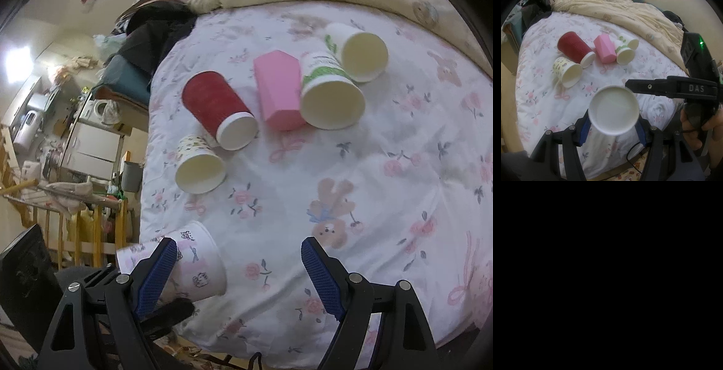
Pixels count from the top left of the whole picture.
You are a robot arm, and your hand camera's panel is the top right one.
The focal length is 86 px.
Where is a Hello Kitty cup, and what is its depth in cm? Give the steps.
Position in the image: (613, 110)
Edge pixels: (593, 96), (635, 124)
Apparent size = sqrt((635 - 593)^2 + (124 - 96)^2) = 50 px
True size: about 4.9 cm
Depth = focal length * true size / apparent size = 86 * 4.9 / 50 = 8.4 cm
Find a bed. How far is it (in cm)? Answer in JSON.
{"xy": [542, 106], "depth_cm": 17.8}
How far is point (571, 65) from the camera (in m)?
0.178
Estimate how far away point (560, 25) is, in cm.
32.2
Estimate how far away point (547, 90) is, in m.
0.201
